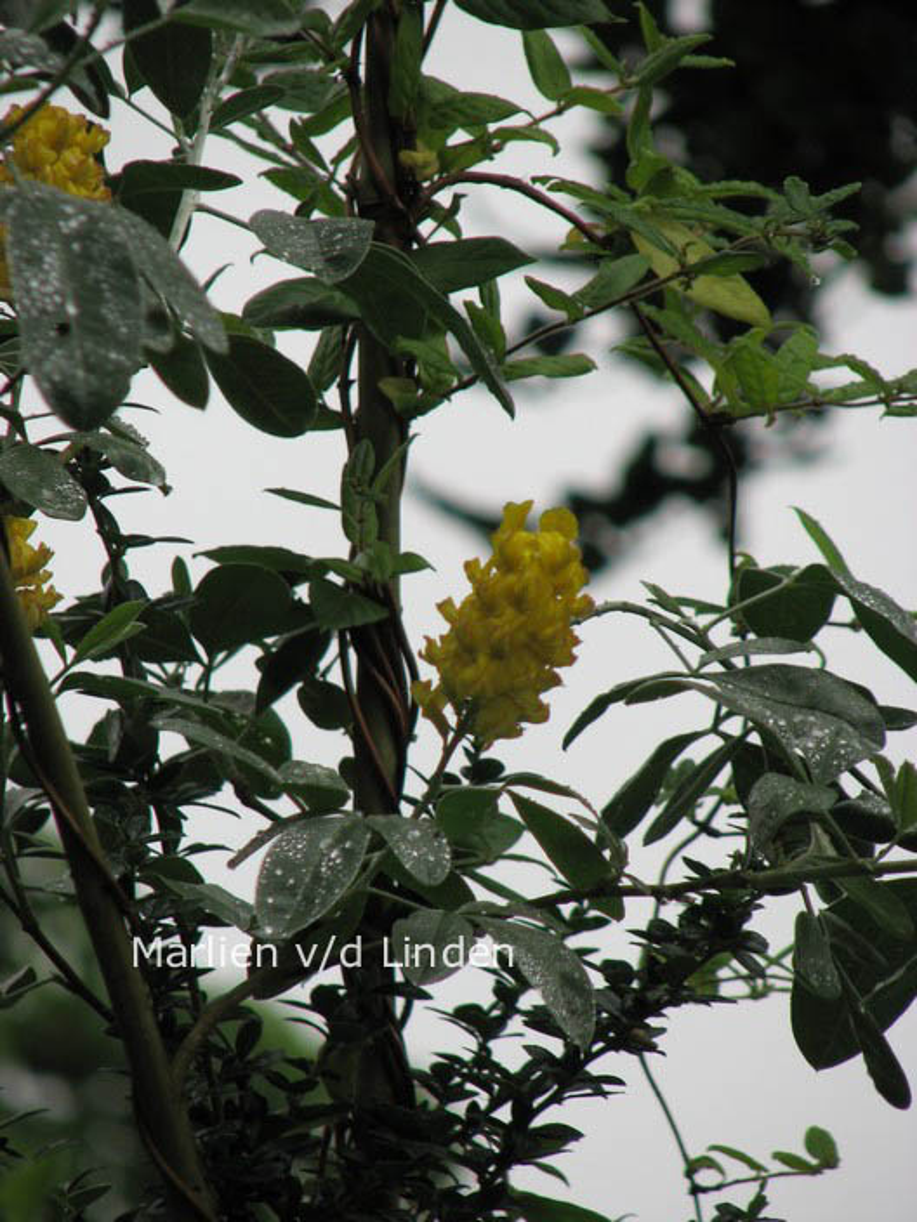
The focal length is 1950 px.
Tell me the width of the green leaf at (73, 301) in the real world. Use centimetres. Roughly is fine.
4 cm wide.

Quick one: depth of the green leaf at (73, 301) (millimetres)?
Its depth is about 635 mm.

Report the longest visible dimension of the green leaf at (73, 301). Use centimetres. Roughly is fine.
Best guess, 8 cm.

